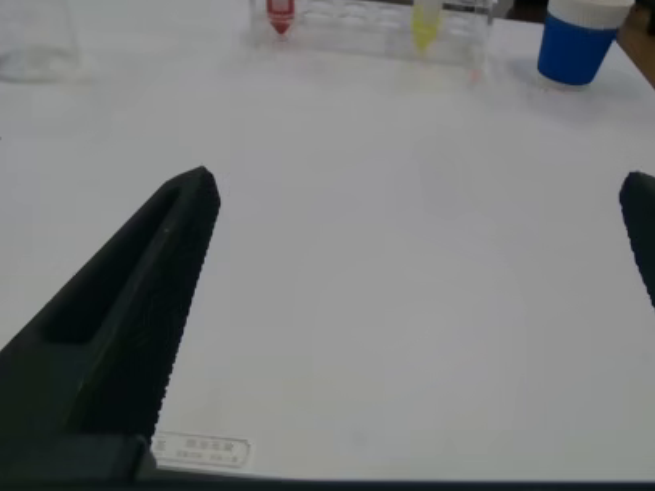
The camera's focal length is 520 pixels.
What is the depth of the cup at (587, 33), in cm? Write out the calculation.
Real span ≈ 6.4 cm
Edges: (545, 26), (613, 38)
Span in the image = √((613 − 545)² + (38 − 26)²) = 69 px
Depth = focal length × real span ÷ span in the image = 520 × 6.4 ÷ 69 = 48.2 cm
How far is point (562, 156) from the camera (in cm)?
42.9
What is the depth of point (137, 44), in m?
0.520
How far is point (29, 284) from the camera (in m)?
0.277
